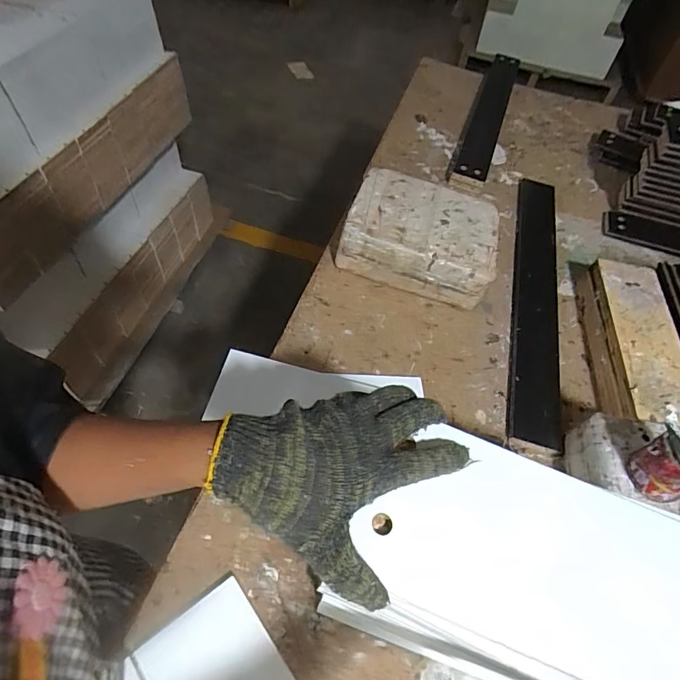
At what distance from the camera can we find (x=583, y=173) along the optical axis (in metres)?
0.933

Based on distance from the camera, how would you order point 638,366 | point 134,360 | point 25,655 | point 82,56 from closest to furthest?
1. point 25,655
2. point 638,366
3. point 82,56
4. point 134,360

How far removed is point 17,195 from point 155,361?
648 mm

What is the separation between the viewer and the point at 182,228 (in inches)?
54.96

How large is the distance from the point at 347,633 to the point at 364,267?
0.499 m

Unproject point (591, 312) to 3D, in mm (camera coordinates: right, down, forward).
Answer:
(416, -46, 739)

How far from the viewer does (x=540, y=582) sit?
1.103 feet

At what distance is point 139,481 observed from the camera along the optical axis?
0.309 meters

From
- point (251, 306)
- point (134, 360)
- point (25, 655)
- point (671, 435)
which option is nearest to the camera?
point (25, 655)

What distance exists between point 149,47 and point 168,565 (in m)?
0.997

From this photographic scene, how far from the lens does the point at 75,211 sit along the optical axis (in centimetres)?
96.1

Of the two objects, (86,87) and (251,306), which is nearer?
(86,87)

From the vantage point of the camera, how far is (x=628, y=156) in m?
0.923

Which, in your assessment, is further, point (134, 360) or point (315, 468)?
point (134, 360)

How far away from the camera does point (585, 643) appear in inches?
12.33

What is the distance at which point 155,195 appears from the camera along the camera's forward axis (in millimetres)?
1241

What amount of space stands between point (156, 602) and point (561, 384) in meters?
0.618

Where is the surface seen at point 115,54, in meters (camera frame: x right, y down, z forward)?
(-0.451, -0.574, 0.895)

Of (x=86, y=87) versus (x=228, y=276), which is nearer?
(x=86, y=87)

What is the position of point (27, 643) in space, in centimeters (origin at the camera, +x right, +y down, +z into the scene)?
(-16.0, 15.5, 22.8)

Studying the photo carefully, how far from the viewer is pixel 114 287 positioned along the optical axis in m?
1.268

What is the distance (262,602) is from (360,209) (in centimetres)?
54.1

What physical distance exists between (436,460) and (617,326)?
513 mm
